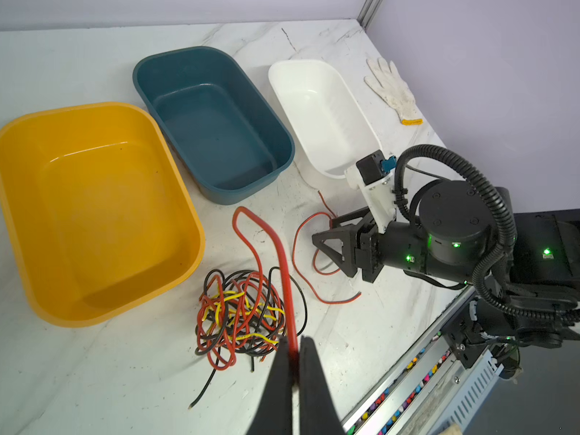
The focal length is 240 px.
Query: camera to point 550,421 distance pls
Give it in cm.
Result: Maybe 42.5 cm.
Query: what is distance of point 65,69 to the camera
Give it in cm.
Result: Maybe 39.2 cm.
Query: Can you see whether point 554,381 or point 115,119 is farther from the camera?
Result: Point 554,381 is the more distant one.
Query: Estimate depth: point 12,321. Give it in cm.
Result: Roughly 27.4 cm.
